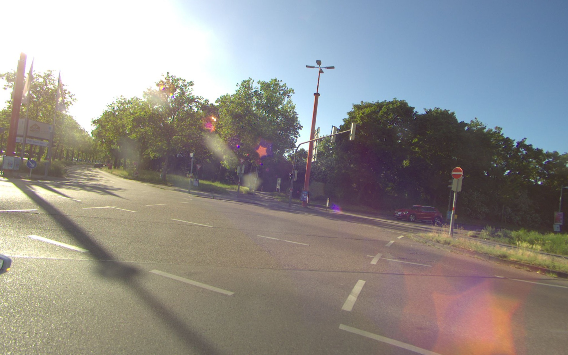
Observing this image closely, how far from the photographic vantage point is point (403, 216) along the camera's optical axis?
2514 centimetres

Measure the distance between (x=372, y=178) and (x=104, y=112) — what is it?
2181 inches

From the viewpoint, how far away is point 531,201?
142 feet

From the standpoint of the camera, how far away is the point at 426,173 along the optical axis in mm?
33705

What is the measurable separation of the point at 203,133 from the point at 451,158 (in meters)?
31.9

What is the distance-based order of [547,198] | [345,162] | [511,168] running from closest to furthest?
[345,162], [511,168], [547,198]

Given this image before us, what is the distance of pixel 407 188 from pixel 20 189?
35.4 meters

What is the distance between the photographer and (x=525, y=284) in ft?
20.8

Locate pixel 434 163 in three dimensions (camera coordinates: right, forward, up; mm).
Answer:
(17392, 34061, 2522)

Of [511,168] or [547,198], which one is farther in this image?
[547,198]

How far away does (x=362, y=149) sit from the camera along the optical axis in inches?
1265

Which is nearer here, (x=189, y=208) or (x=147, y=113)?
(x=189, y=208)

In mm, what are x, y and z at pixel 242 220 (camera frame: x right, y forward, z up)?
(-1559, 10707, -1242)

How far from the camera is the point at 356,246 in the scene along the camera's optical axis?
8.40 metres

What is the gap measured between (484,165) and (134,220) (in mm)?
36847

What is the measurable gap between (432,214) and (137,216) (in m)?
24.4

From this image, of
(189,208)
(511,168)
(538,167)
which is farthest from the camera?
(538,167)

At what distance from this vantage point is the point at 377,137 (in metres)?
33.0

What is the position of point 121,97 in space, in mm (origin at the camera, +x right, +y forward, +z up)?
(-34926, 62087, 17998)

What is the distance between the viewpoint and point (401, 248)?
29.8 feet

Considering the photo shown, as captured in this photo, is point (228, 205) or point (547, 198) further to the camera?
point (547, 198)

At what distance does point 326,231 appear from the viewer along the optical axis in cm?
1066

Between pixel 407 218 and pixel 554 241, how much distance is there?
1030cm
